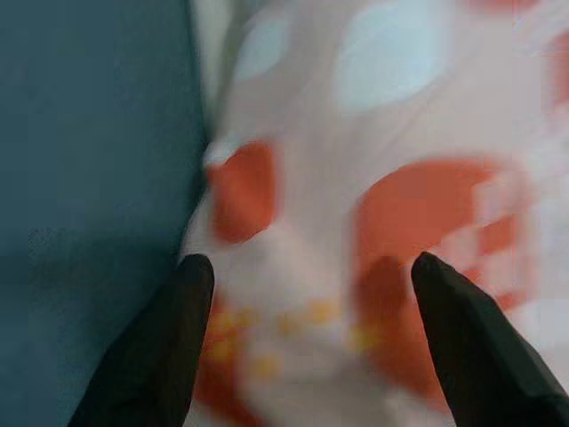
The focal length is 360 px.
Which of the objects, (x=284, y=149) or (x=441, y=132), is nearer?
(x=441, y=132)

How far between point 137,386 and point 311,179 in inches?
3.58

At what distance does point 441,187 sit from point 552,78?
4.8cm

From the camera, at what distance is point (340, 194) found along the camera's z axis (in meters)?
0.128

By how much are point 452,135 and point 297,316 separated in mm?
80

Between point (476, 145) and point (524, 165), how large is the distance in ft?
0.051

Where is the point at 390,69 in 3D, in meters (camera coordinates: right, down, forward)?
(0.037, -0.051, 0.129)

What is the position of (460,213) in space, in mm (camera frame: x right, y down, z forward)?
(56, 0, 117)

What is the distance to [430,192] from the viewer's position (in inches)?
4.67

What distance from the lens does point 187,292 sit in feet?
0.284

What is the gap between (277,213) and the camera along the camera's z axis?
138 mm

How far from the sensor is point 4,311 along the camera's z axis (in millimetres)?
115

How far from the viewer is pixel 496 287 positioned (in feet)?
0.377

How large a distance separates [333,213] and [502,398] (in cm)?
7.4

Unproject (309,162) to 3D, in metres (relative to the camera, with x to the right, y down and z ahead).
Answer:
(0.008, -0.019, 0.138)

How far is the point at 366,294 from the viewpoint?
0.386 ft

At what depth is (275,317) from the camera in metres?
0.123

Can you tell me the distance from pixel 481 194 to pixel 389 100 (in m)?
0.044

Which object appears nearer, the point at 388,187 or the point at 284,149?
the point at 388,187

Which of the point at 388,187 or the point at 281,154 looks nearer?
the point at 388,187

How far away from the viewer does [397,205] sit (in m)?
0.120
